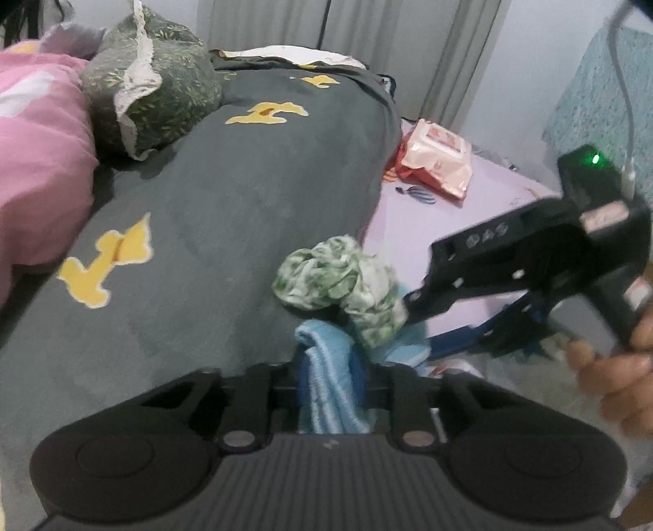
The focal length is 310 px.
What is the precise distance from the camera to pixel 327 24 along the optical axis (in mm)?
1738

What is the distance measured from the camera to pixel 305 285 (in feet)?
0.531

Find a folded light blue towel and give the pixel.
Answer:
(327, 355)

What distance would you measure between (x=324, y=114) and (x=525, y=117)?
81.81 inches

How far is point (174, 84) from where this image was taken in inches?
10.10

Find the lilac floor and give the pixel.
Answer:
(450,228)

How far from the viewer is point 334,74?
0.453 metres

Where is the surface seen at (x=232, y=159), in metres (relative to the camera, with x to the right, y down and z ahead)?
(-0.071, -0.089, 0.205)

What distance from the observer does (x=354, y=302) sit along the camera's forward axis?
151 millimetres

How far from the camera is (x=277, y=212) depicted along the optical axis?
193mm

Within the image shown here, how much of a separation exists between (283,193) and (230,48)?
2836 millimetres

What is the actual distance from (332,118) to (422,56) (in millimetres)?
2141

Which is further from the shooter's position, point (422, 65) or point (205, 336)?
point (422, 65)

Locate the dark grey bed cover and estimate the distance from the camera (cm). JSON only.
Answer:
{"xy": [227, 228], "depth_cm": 16.9}

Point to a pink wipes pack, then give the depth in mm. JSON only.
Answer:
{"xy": [437, 160], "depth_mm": 392}

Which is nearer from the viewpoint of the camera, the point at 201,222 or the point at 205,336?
the point at 205,336

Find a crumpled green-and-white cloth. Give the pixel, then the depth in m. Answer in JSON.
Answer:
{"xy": [338, 286], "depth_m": 0.152}

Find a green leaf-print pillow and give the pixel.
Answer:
(150, 93)

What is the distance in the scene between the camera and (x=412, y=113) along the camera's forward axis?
2076mm

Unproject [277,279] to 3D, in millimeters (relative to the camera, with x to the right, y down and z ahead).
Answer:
(-29, 0, 173)

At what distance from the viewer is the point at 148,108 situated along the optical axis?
23.3 centimetres

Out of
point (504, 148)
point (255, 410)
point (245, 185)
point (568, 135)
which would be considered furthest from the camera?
point (504, 148)

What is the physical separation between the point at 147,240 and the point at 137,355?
0.224 ft
